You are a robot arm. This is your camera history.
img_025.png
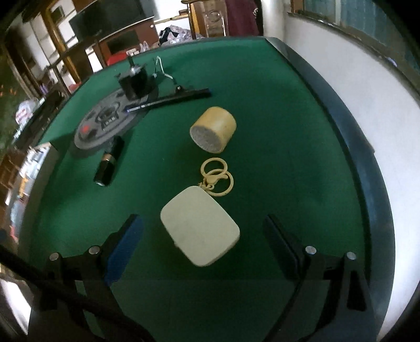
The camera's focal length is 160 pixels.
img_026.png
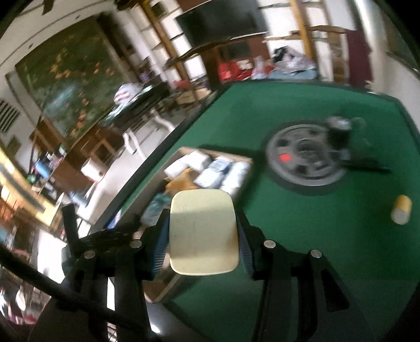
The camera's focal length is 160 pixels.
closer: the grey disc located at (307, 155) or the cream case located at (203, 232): The cream case.
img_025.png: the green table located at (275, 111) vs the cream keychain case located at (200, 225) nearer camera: The cream keychain case.
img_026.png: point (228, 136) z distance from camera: 0.417 m.
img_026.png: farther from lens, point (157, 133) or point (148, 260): Point (157, 133).
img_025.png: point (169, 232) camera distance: 0.118 m.
